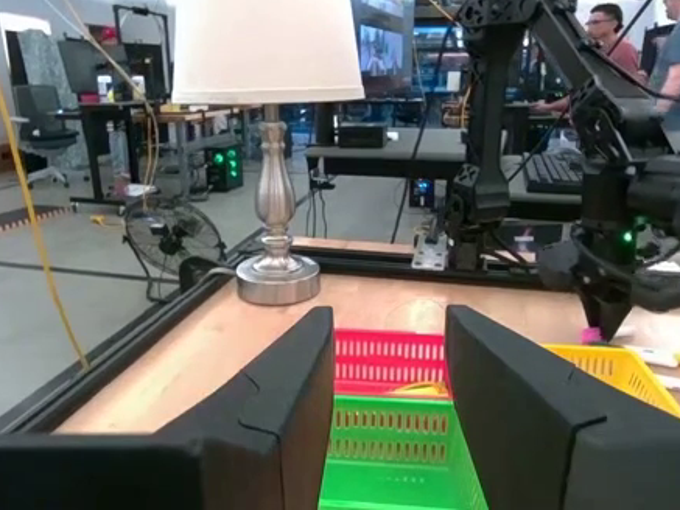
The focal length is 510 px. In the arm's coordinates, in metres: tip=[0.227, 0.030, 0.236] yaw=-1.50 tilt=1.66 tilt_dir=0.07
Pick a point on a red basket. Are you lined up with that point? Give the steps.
Red basket: pixel (386, 359)
Spot straight below the gripper: below the picture
Gap right in the picture ≈ 0.040 m
Gap up in the picture ≈ 0.382 m
Picture right, in the arm's axes = (cos(yaw), sin(yaw)) = (cos(-1.50), sin(-1.50)) = (0.071, -0.997)
Picture up, in the arm's axes = (-sin(yaw), cos(yaw)) = (0.997, 0.071)
Move = gap right * picture right + gap up * picture up = 0.040 * (0.071, -0.997) + 0.382 * (0.997, 0.071) = (0.384, -0.013) m
Target = tip + move = (0.227, 0.030) + (0.384, -0.013) = (0.611, 0.017) m
Length of the move = sqrt(0.384^2 + (-0.013)^2) = 0.384 m
Lined up (within 0.02 m)? 0.384 >= 0.02, so no
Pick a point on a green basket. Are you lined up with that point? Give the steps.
Green basket: pixel (400, 465)
Spot straight below the gripper: below the picture
Gap right in the picture ≈ 0.041 m
Gap up in the picture ≈ 0.248 m
Picture right, in the arm's axes = (cos(yaw), sin(yaw)) = (cos(-1.50), sin(-1.50)) = (0.071, -0.997)
Picture up, in the arm's axes = (-sin(yaw), cos(yaw)) = (0.997, 0.071)
Move = gap right * picture right + gap up * picture up = 0.041 * (0.071, -0.997) + 0.248 * (0.997, 0.071) = (0.250, -0.023) m
Target = tip + move = (0.227, 0.030) + (0.250, -0.023) = (0.477, 0.007) m
Length of the move = sqrt(0.250^2 + (-0.023)^2) = 0.251 m
Lined up (within 0.02 m)? 0.251 >= 0.02, so no
